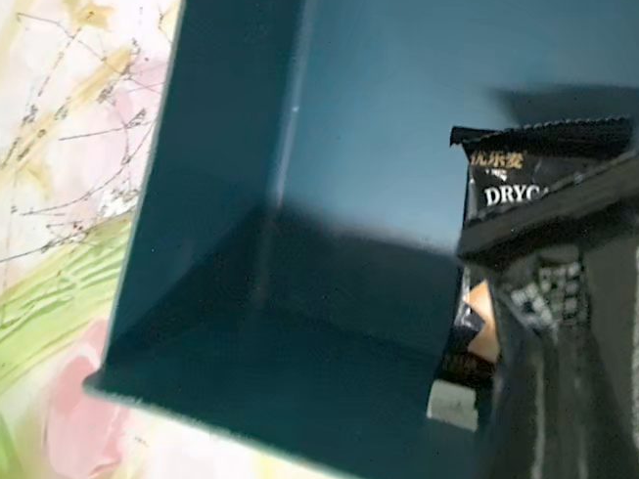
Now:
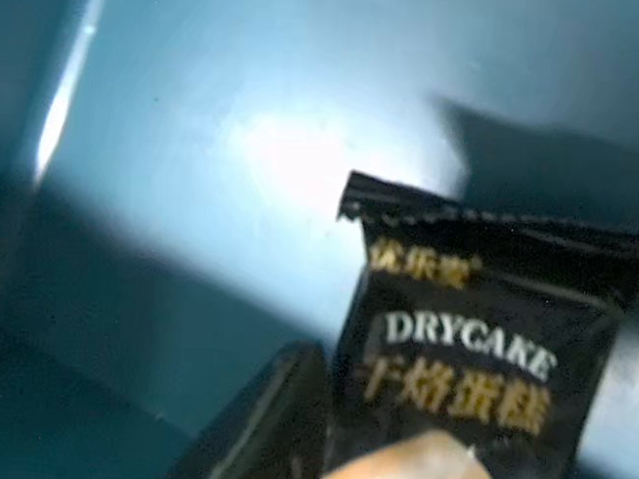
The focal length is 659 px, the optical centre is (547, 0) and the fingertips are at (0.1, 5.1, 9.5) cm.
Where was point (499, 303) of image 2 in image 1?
[543, 171]
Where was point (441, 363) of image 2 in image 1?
[516, 209]
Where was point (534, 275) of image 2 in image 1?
[560, 155]
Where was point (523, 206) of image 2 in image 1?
[549, 121]
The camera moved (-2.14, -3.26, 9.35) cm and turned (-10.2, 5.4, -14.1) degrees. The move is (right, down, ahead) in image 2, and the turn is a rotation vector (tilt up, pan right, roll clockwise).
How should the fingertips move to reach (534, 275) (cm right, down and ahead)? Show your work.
In image 1: (560, 155)
Lens distortion: small
Without the rotation = (560, 155) rotated by (10.2, -5.4, 14.1) degrees = (475, 27)
Disparity in y = 27 - 275 = -248 px
Pixels from centre = 27 - 0 = 27 px
Depth = (focal length · move down - pixels from centre · move ahead) / disparity = (659 · (-3.26) - 27 · 9.35) / (-248) = (-2148.34 - 252.45) / (-248) = -2400.79 / (-248) = 9.7 cm
Right of the camera ≈ -0.2 cm
Down from the camera ≈ 3.8 cm
From the fingertips = (right, down, depth) - fingertips = (-0.2, 3.8, 9.7) - (0.1, 5.1, 9.5) = (-0.3, -1.3, 0.2) cm
Between the fingers? maybe
